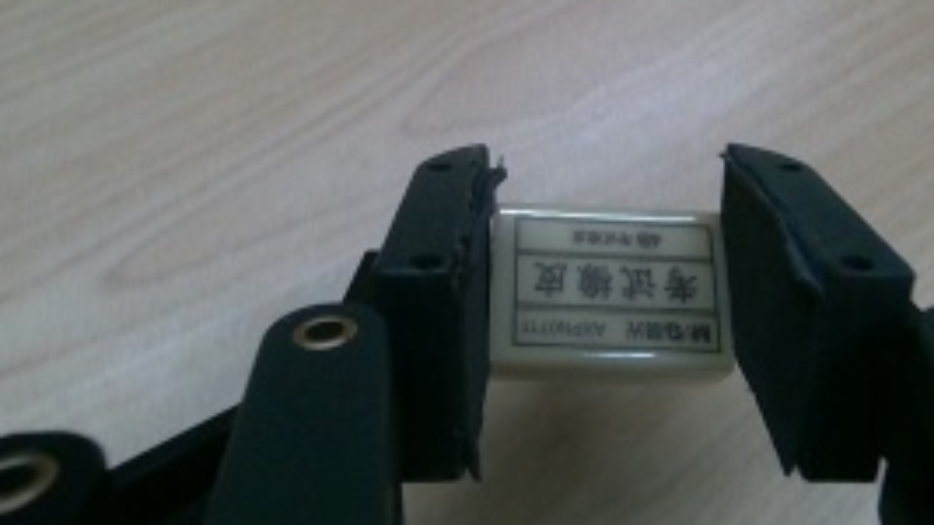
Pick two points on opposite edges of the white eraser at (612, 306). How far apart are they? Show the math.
Actual size ≈ 2.3 cm
Opposite edges: (612, 211), (612, 376)
Size in the image = 376 − 211 = 165 px
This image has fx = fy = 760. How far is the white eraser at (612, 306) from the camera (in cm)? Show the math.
Depth = focal length × actual size ÷ size in the image = 760 × 2.3 ÷ 165 = 10.6 cm
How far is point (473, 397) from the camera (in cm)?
8.2
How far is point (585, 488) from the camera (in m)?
0.122
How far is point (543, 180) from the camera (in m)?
0.150
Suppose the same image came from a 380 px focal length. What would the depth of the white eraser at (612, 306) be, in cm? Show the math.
Depth = focal length × actual size ÷ size in the image = 380 × 2.3 ÷ 165 = 5.3 cm
